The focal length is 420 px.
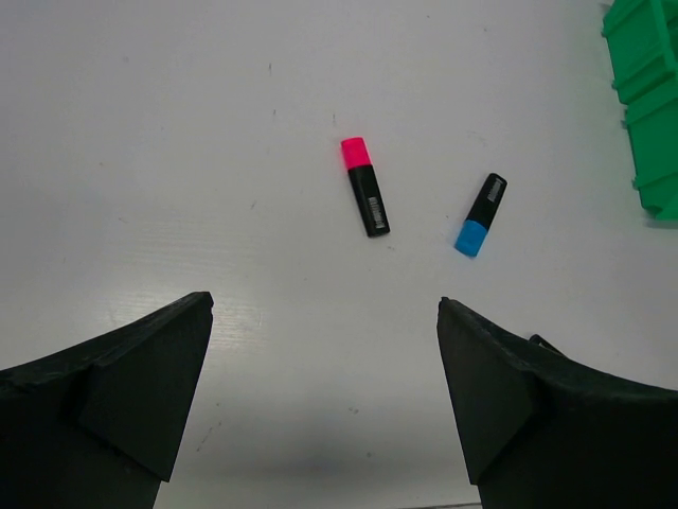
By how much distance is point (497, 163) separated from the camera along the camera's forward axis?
486mm

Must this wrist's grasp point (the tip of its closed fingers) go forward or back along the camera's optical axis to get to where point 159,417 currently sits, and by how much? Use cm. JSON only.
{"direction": "back", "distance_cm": 4.1}

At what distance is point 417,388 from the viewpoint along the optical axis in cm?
39.2

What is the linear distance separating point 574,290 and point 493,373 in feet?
1.44

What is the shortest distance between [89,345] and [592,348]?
496mm

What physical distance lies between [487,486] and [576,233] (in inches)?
18.44

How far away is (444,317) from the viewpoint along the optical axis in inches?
5.43

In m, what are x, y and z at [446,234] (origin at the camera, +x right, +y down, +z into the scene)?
(0.115, -0.025, 0.444)

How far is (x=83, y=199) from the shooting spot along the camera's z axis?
362mm

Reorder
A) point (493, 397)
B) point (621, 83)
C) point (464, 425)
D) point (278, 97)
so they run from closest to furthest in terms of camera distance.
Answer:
point (493, 397)
point (464, 425)
point (278, 97)
point (621, 83)

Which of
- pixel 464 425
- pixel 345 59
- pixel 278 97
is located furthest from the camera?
pixel 345 59

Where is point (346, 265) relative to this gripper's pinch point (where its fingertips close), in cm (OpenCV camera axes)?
(1.4, -1.0, 25.8)

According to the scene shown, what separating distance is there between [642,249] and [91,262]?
605 mm

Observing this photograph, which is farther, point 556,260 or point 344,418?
point 556,260

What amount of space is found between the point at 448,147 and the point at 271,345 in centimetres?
29.4

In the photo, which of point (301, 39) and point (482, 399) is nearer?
point (482, 399)

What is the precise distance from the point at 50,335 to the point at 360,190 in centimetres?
29.7

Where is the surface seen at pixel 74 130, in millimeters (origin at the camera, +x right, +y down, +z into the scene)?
(-241, -116, 376)

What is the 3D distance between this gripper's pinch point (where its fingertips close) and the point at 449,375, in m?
0.05

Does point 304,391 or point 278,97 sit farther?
point 278,97

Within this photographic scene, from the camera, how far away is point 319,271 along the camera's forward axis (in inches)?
15.68

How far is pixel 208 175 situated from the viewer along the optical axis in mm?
396

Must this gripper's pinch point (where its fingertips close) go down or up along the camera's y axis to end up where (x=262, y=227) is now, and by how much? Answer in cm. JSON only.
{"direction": "up", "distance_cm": 4.6}

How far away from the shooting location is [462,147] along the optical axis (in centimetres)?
47.9

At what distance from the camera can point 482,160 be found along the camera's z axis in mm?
482

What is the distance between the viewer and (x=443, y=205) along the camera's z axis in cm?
45.2

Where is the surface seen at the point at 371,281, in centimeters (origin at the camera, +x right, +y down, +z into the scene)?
(3.2, 2.3, 40.9)
